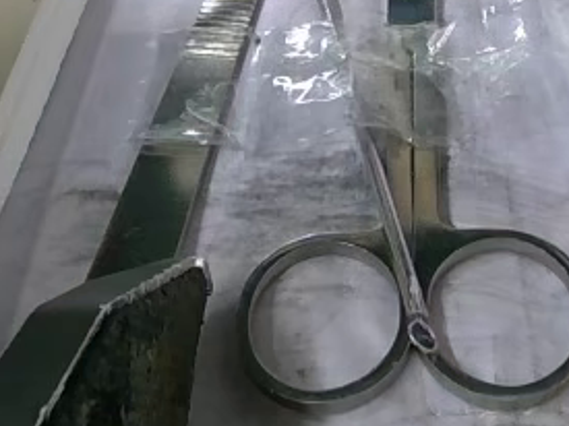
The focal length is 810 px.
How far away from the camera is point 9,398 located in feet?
0.22

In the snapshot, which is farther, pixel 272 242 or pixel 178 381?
pixel 272 242

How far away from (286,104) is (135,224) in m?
0.03

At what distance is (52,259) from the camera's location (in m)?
0.12

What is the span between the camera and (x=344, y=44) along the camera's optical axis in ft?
0.46

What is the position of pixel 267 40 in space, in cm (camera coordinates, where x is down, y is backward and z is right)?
(-2.9, -14.2, -0.2)

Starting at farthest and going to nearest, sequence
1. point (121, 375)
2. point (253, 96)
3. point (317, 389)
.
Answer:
point (253, 96), point (317, 389), point (121, 375)

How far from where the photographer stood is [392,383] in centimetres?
9.8

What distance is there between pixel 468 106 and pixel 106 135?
0.06 m

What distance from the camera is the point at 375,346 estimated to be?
102mm

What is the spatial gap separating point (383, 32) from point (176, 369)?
79 mm

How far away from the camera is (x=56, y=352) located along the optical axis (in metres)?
0.07

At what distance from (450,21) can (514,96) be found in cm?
2.3

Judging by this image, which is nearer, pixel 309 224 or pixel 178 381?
pixel 178 381

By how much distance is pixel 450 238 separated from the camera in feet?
0.36

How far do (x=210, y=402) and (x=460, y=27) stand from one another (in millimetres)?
79

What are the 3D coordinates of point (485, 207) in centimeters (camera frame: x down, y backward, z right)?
(-0.1, -11.4, 2.9)

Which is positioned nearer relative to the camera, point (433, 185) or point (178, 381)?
point (178, 381)

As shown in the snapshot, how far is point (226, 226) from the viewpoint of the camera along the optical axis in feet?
0.38

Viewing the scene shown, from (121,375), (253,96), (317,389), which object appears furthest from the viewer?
(253,96)

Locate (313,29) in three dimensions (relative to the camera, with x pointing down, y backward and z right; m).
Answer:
(-0.032, -0.143, 0.005)

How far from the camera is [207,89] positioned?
0.442 ft
